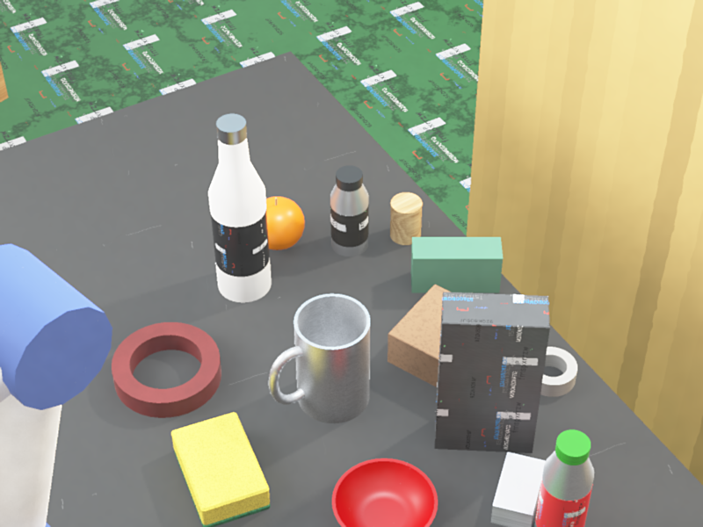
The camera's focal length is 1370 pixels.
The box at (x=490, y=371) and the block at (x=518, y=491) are 0.4ft apart.
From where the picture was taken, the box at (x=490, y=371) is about 4.2ft away.
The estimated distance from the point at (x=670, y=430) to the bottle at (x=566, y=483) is 2.7ft.
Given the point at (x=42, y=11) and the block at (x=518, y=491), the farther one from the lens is the point at (x=42, y=11).
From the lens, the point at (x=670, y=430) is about 6.6ft away.
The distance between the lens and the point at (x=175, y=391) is 4.6ft.
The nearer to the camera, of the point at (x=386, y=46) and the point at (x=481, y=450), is the point at (x=481, y=450).
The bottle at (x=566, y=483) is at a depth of 4.0ft.
